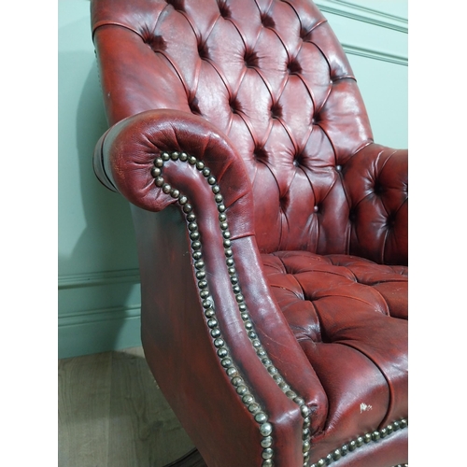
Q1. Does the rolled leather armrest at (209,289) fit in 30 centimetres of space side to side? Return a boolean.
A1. true

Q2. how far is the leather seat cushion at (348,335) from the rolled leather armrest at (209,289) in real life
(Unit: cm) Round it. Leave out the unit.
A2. 19

